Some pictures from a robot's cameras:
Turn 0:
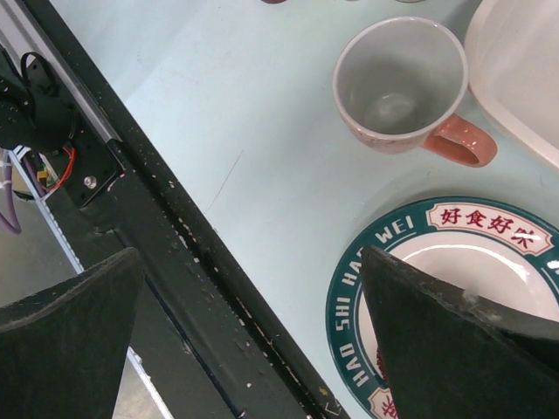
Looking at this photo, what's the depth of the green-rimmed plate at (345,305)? 324 mm or so.
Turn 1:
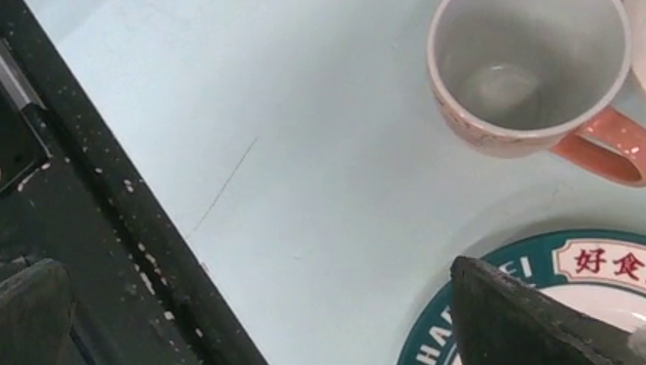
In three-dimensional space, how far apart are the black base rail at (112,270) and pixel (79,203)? Around 49 mm.
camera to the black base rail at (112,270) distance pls Roughly 398 mm from the viewpoint.
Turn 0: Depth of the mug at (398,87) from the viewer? Maybe 318 mm.
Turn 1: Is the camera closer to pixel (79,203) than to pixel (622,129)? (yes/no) no
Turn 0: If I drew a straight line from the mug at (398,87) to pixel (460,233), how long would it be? Just about 129 mm.
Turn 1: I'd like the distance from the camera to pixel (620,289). It's roughly 349 mm from the lens.
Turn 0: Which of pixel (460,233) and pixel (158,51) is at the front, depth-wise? Pixel (460,233) sits closer.
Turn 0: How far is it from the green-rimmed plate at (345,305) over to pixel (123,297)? My estimate is 235 mm.
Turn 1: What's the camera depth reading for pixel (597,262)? 348 mm from the camera.
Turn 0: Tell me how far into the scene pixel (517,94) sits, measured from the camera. I'd say 318 mm.
